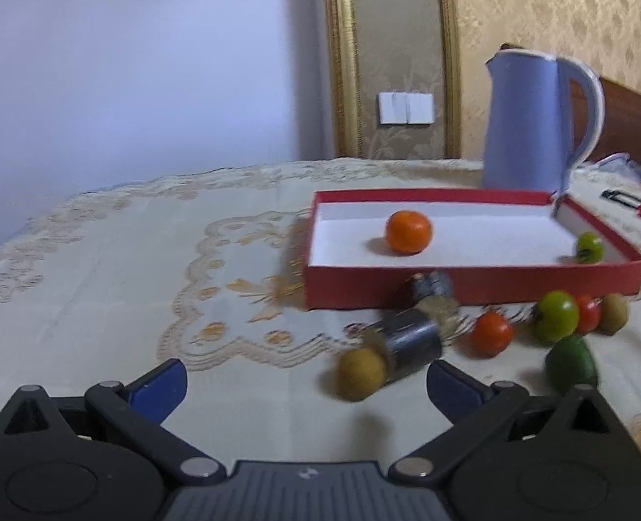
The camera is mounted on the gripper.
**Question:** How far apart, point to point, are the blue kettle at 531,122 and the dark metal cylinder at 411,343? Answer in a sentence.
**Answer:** They're about 44.5 centimeters apart.

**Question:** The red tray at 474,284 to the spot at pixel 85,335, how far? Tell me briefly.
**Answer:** Somewhere around 29.5 centimeters.

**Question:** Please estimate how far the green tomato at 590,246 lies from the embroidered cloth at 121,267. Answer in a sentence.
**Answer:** That's roughly 46.7 centimeters.

